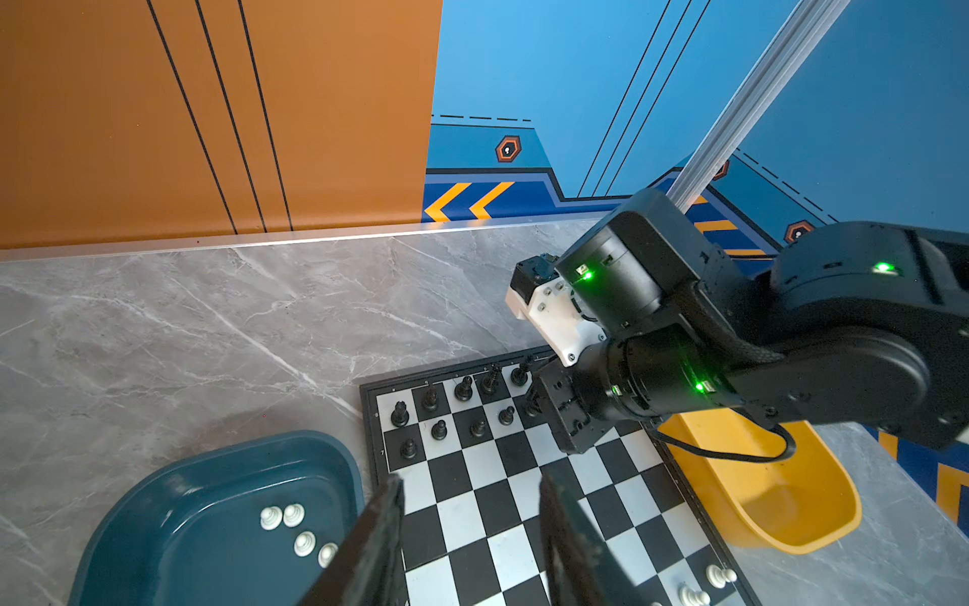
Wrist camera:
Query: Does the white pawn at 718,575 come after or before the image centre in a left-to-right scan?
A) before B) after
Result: B
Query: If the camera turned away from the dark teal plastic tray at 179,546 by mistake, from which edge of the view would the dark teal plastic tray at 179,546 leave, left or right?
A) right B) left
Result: B
